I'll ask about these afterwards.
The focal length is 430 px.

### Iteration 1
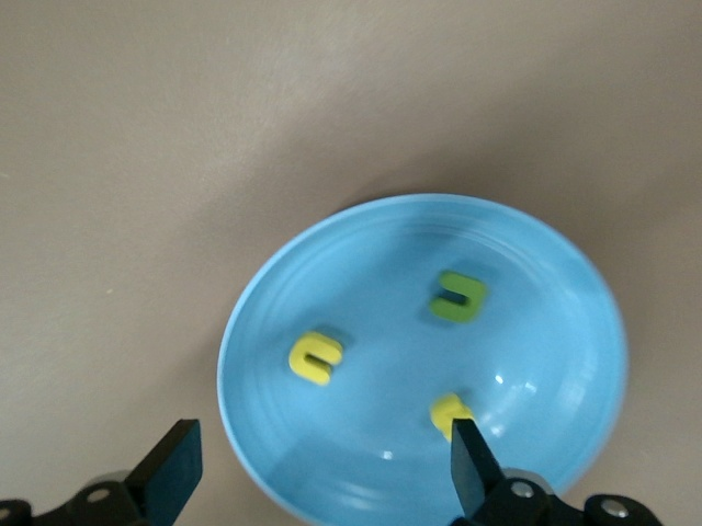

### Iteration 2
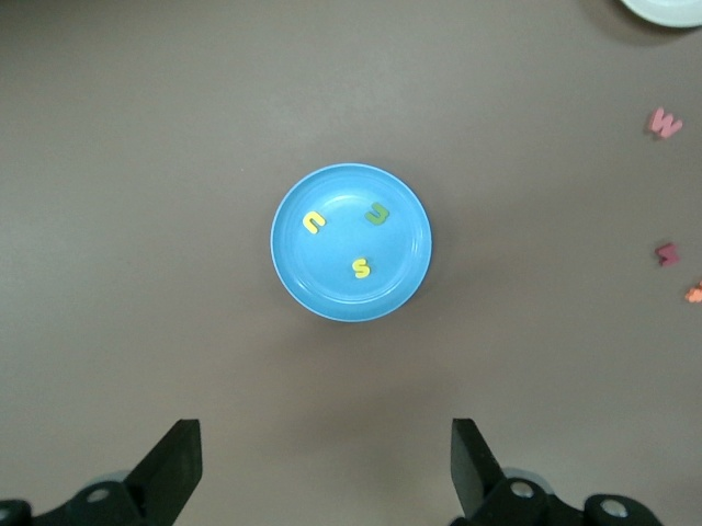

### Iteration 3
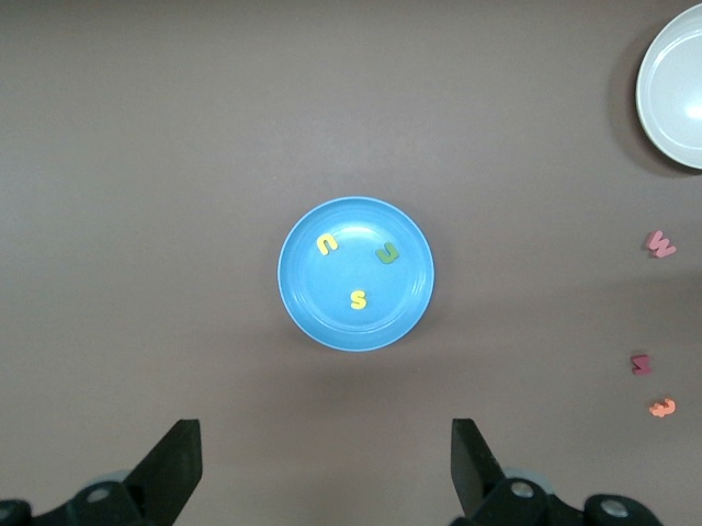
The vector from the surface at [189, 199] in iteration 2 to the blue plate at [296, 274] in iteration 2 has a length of 16.6 cm.
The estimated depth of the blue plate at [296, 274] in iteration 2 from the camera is 54.1 cm.
